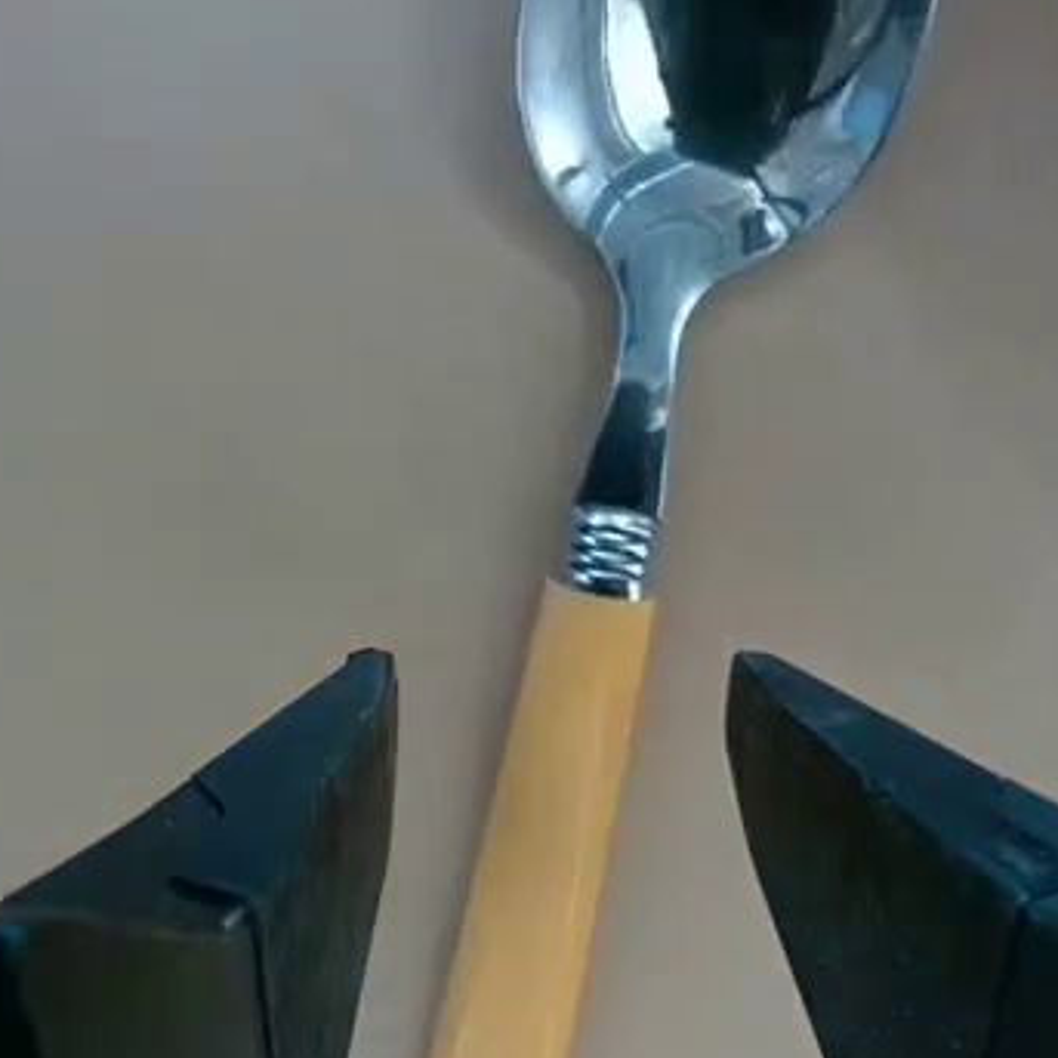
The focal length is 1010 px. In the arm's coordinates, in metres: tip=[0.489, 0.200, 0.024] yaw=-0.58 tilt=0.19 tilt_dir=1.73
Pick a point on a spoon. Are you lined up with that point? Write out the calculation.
Spoon: at (572, 757)
Going straight down, the gripper lands at: (595, 676)
Gap right in the picture ≈ -0.003 m
Gap up in the picture ≈ -0.010 m
Picture right, in the arm's axes = (cos(yaw), sin(yaw)) = (cos(-0.58), sin(-0.58)) = (0.836, -0.548)
Picture up, in the arm's axes = (-sin(yaw), cos(yaw)) = (0.548, 0.836)
Move = gap right × picture right + gap up × picture up = -0.003 × (0.836, -0.548) + (-0.010) × (0.548, 0.836) = (-0.008, -0.007) m
Target = tip + move = (0.489, 0.200) + (-0.008, -0.007) = (0.481, 0.193) m
Distance to move = √((-0.008)² + (-0.007)²) = 0.011 m
Lined up (within 0.02 m)? 0.011 < 0.02, so yes
